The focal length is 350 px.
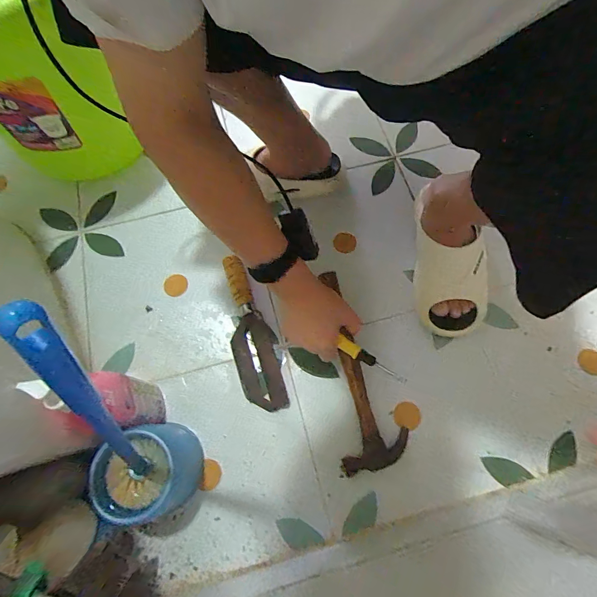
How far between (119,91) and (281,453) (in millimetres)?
466

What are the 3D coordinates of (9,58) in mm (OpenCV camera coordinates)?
(-508, -422, 621)

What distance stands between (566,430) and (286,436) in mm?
398

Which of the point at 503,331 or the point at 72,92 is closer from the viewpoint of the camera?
the point at 503,331

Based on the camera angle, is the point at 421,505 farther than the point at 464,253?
No

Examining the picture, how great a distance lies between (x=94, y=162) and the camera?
2.490ft

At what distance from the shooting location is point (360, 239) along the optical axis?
0.632 metres

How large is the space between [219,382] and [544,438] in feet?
1.555

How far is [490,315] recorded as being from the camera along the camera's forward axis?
55.5cm

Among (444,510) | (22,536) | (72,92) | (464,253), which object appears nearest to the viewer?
(22,536)

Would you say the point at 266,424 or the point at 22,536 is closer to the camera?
the point at 22,536

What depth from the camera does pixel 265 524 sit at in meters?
0.472

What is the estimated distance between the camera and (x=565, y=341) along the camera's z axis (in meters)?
0.545

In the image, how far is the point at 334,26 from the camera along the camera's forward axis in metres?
0.224

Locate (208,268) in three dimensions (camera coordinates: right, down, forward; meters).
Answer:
(-0.155, -0.051, 0.604)

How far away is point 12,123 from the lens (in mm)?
489

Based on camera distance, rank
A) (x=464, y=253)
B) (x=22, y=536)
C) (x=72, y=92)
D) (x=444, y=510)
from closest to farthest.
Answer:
(x=22, y=536), (x=444, y=510), (x=464, y=253), (x=72, y=92)

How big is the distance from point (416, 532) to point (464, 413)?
0.173 metres

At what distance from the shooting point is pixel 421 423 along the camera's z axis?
0.513 meters

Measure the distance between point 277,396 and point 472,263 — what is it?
0.362 metres

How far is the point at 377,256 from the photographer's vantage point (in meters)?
0.626

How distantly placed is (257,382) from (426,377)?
0.257 meters

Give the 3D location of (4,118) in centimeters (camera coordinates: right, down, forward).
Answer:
(-40.2, -24.6, 48.3)
